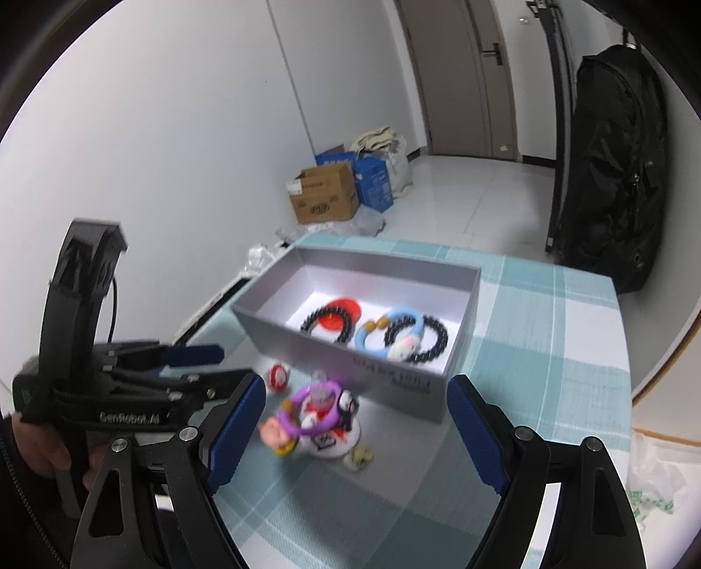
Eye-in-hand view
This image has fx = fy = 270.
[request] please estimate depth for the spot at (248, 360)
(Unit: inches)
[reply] 9.6 inches
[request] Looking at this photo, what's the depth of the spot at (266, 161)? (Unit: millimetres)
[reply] 1009 millimetres
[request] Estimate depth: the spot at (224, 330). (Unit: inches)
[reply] 11.2 inches
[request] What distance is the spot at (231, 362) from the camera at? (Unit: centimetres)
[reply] 24.7 centimetres
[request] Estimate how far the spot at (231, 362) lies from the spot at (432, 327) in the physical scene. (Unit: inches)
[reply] 7.7 inches
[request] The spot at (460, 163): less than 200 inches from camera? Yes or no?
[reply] Yes
